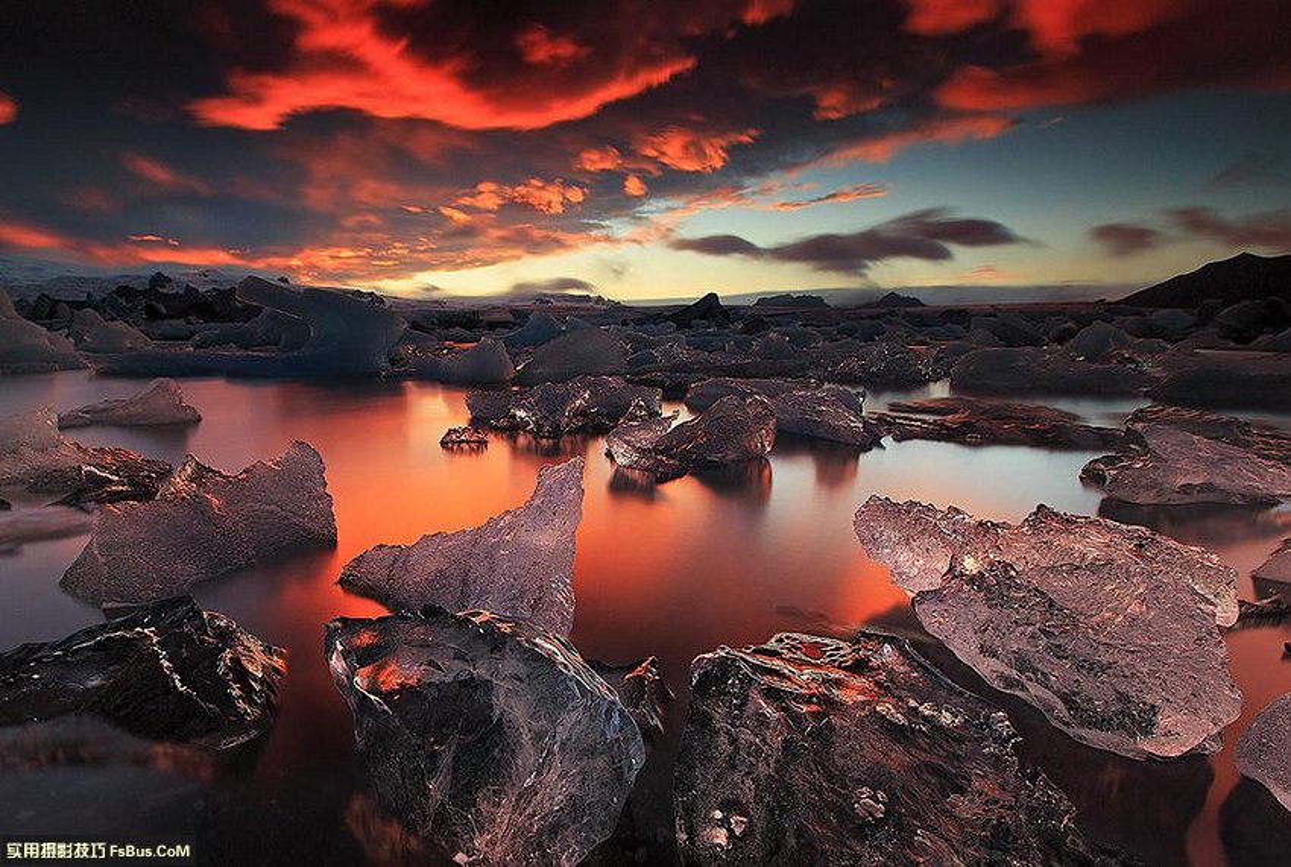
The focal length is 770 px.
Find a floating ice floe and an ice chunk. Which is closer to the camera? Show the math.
Floating ice floe: at (204, 527), depth ≈ 271.5 cm
Ice chunk: at (1074, 618), depth ≈ 196.1 cm
Compare the depths: 196.1 < 271.5
Answer: ice chunk
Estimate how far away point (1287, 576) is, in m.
2.673
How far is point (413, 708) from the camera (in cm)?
160.8
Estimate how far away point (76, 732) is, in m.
1.770
